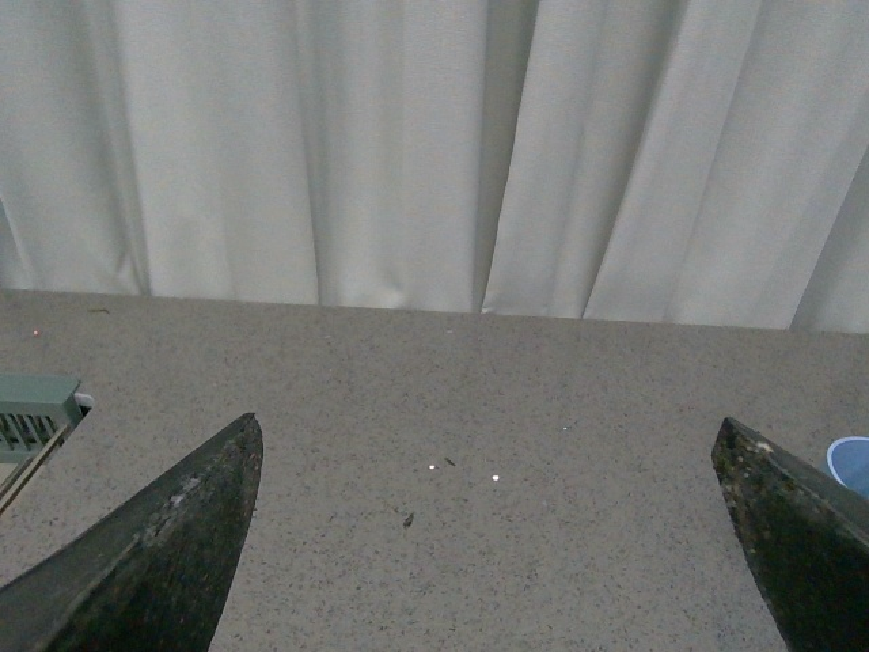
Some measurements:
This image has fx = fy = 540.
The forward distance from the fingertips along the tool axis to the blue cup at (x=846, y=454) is 196mm.
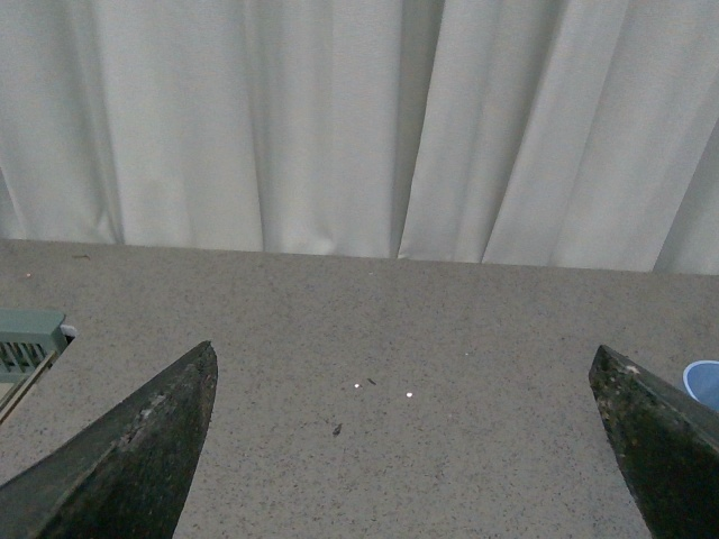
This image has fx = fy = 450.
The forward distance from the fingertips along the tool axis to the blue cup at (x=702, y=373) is 198mm.
